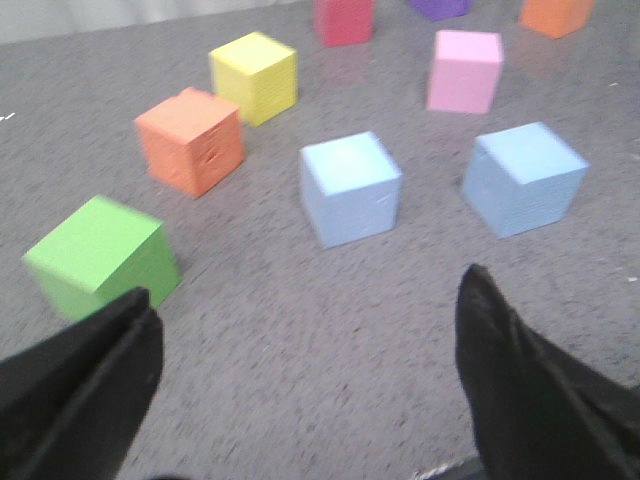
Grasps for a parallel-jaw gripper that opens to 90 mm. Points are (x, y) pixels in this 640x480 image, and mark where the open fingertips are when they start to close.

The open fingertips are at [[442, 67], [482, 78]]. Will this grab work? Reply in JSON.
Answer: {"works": false, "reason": "too_narrow"}

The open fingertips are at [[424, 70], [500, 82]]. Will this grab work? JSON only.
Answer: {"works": true}

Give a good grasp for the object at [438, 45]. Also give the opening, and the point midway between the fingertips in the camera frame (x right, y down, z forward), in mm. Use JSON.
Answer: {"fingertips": [[420, 69], [503, 75]], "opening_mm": 85, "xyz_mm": [148, -153, 519]}

